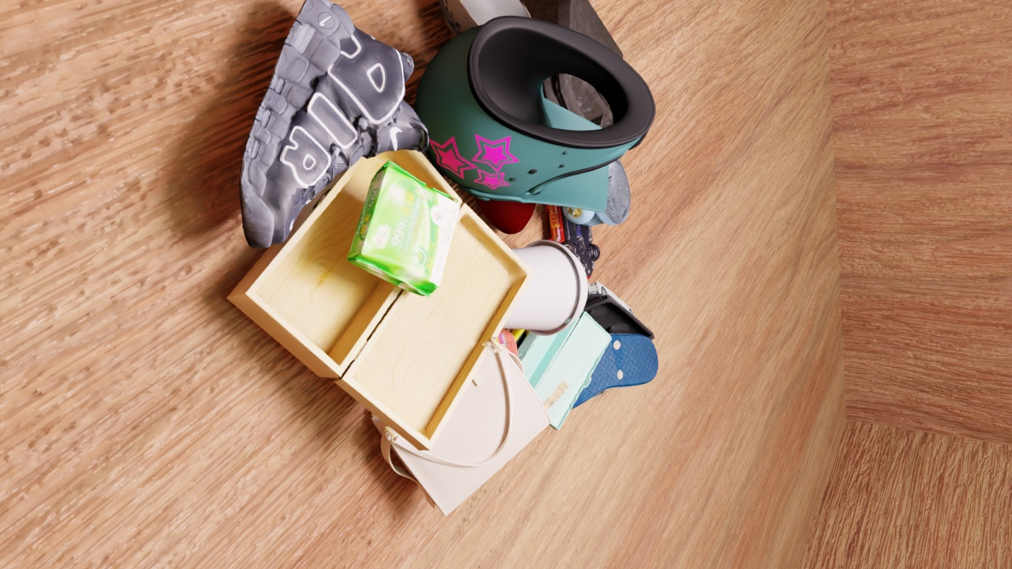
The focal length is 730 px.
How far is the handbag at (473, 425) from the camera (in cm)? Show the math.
Edge pixels: (397, 474), (533, 388)
Physical size ~ 18.9 cm
Size in the image = sqrt((533 - 397)**2 + (474 - 388)**2) = 161 px
Depth = focal length * physical size / size in the image = 730 * 18.9 / 161 = 85.7 cm
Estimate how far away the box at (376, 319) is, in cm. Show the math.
Edge pixels: (262, 255), (450, 411)
Physical size ~ 25.5 cm
Size in the image = sqrt((450 - 262)**2 + (411 - 255)**2) = 244 px
Depth = focal length * physical size / size in the image = 730 * 25.5 / 244 = 76.3 cm
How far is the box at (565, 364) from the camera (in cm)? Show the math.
Edge pixels: (608, 332), (550, 424)
Physical size ~ 16.2 cm
Size in the image = sqrt((608 - 550)**2 + (424 - 332)**2) = 109 px
Depth = focal length * physical size / size in the image = 730 * 16.2 / 109 = 108.5 cm
